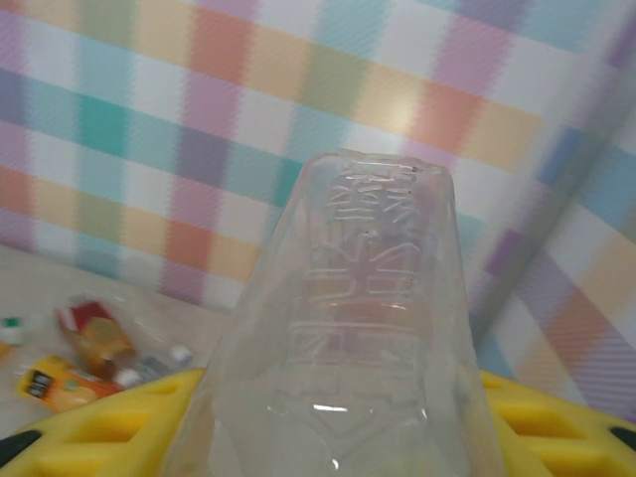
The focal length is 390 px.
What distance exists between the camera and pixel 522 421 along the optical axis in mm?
65

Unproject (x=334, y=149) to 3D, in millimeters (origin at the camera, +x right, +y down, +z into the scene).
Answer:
(34, -144, 622)

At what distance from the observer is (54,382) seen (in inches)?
19.50

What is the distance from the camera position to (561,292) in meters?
0.557

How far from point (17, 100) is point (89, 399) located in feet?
1.667

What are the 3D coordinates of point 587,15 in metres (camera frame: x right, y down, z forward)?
(0.359, -0.294, 0.507)

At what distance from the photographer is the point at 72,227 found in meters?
0.742

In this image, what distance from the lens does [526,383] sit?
57.3 cm

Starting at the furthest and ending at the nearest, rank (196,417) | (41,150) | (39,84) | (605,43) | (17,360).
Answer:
1. (41,150)
2. (39,84)
3. (17,360)
4. (605,43)
5. (196,417)

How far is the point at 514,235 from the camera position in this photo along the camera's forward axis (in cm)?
65.2

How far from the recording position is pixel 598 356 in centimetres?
46.1

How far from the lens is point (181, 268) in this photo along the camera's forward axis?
2.479 ft

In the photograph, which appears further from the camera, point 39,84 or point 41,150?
point 41,150

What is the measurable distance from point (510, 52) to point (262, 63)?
35.0cm

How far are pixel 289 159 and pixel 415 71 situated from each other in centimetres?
23.1

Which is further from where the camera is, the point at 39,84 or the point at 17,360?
the point at 39,84

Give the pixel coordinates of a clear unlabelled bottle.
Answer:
(368,318)

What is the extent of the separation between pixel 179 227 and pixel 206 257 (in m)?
0.076
